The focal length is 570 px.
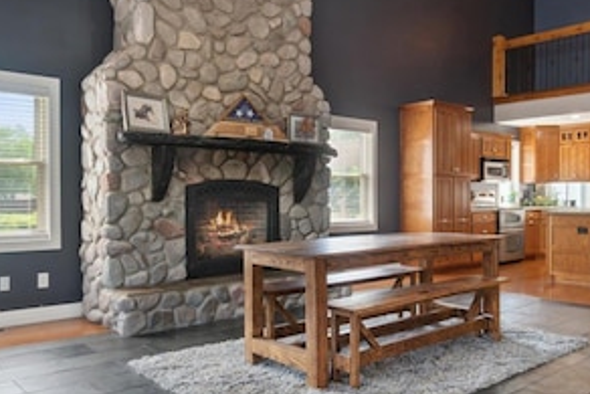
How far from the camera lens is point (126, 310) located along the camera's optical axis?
4491mm

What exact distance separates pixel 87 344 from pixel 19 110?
2045mm

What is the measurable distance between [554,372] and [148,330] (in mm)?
2968

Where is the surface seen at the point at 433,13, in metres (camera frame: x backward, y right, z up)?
(-7.77, 1.93, 2.51)

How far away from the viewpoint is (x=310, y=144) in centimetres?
550

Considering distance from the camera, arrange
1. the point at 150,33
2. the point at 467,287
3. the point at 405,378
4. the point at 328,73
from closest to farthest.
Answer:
the point at 405,378 → the point at 467,287 → the point at 150,33 → the point at 328,73

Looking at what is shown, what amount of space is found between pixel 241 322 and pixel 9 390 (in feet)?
6.22

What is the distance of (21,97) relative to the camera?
195 inches

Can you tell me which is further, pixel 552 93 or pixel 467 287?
pixel 552 93

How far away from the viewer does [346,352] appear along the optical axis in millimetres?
3609

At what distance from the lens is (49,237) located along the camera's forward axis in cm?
507

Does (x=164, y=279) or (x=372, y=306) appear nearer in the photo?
(x=372, y=306)

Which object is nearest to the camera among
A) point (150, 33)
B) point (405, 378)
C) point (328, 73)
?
point (405, 378)

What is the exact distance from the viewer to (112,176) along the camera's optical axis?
4.74m

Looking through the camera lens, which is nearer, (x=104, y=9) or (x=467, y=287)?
(x=467, y=287)

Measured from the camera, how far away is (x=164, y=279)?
4.98 meters

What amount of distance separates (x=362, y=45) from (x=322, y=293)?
466cm

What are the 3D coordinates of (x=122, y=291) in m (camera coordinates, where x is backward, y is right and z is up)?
(-4.64, -1.32, -0.75)

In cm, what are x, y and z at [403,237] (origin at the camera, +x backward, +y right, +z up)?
(-413, 81, -30)

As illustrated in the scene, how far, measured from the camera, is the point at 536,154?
8933 millimetres

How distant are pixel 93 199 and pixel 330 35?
3337 mm

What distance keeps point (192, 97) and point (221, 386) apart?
2829 mm

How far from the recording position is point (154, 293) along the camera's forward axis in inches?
182
